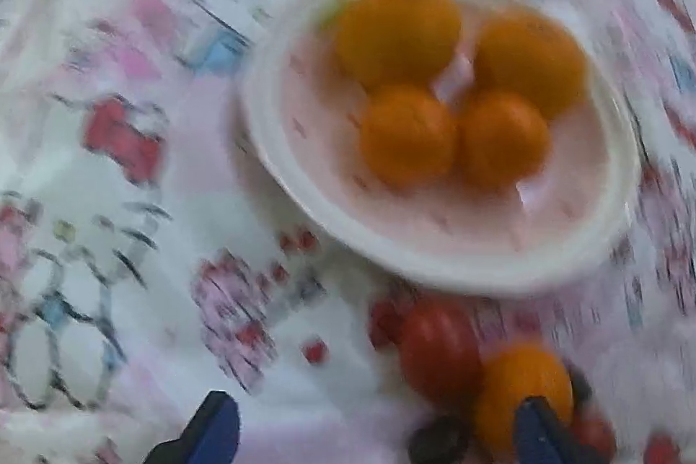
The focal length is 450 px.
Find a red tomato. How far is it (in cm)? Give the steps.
Position in the image: (438, 346)
Edges: (432, 298), (445, 405)
Apparent size = sqrt((445 - 432)**2 + (405 - 298)**2) = 108 px
Actual size ~ 4.0 cm
Distance from the camera = focal length * actual size / apparent size = 450 * 4.0 / 108 = 16.7 cm
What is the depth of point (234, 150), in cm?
17.6
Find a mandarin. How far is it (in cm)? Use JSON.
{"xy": [398, 34], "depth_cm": 17.0}
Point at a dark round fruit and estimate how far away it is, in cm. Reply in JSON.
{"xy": [442, 441], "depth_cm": 15.5}
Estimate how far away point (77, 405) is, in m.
0.131
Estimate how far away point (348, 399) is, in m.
0.164
